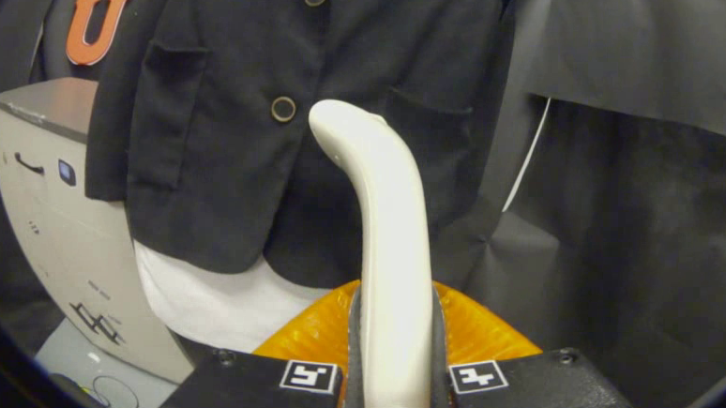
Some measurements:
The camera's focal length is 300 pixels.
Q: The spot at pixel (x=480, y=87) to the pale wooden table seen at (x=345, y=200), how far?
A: I can't spot any pale wooden table.
Q: The spot at pixel (x=643, y=167) from the spot at pixel (x=176, y=83), distance?
A: ~0.819 m.
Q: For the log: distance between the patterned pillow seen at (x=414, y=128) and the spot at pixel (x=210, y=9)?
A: No patterned pillow in view, so I can't say.
